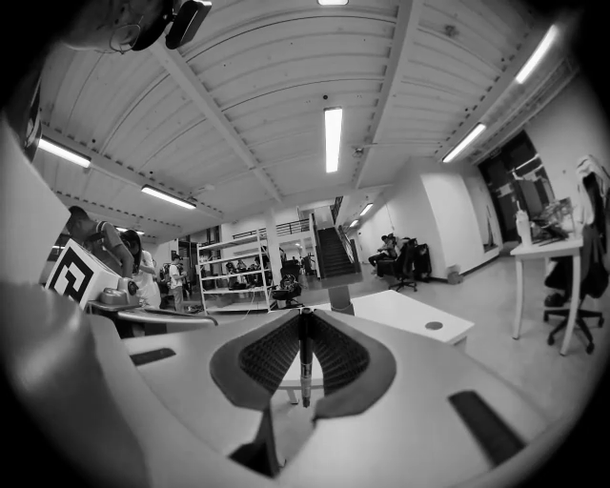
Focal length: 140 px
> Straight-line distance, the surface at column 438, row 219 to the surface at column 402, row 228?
About 1.31 m
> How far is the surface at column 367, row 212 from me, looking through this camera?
About 5.13 m
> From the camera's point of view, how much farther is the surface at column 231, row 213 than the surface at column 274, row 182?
About 0.85 m
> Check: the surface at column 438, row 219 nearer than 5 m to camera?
Yes
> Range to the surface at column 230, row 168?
About 2.31 m
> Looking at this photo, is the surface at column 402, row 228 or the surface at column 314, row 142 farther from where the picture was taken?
The surface at column 402, row 228
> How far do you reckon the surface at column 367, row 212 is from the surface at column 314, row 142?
About 3.75 m
